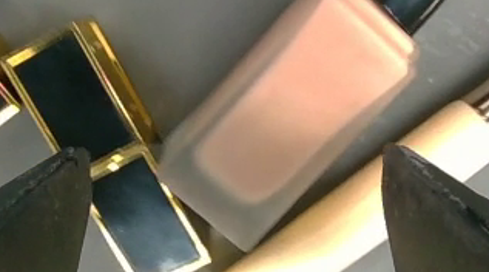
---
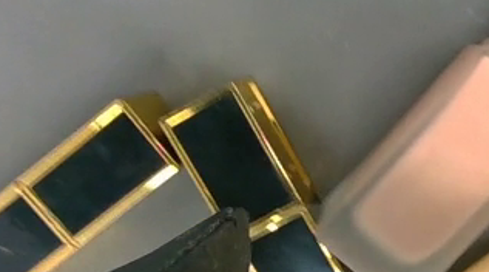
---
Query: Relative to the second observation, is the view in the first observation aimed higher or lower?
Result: lower
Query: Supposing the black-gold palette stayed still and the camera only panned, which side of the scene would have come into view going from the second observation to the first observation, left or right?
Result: right
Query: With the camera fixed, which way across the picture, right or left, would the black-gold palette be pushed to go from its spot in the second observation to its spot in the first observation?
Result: left
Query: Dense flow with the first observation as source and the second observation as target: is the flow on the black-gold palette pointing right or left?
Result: right
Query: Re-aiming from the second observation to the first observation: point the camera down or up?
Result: down
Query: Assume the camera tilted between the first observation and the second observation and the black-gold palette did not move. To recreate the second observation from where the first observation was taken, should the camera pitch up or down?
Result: up
